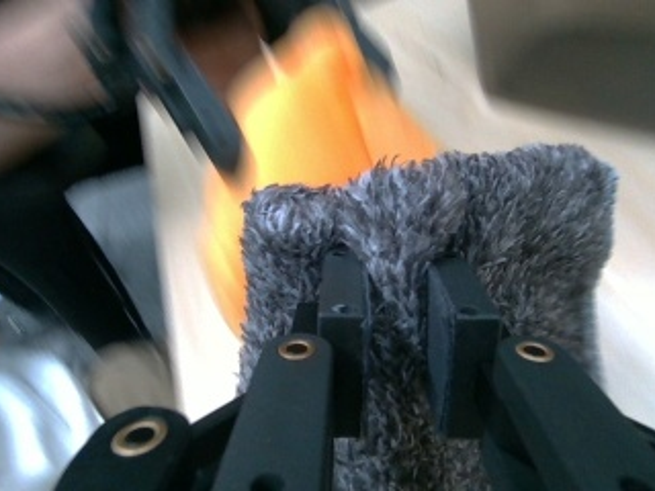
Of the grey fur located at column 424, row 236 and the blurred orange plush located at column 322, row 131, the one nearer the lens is the grey fur.
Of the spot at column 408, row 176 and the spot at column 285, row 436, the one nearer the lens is the spot at column 285, row 436.
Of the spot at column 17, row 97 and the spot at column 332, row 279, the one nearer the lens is the spot at column 332, row 279.
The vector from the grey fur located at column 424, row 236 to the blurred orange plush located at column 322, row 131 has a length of 6.8 centimetres.
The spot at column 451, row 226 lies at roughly 8.7 centimetres from the camera.
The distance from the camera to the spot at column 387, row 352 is 8.7 centimetres.
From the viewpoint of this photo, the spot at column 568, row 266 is 9.8 centimetres away.
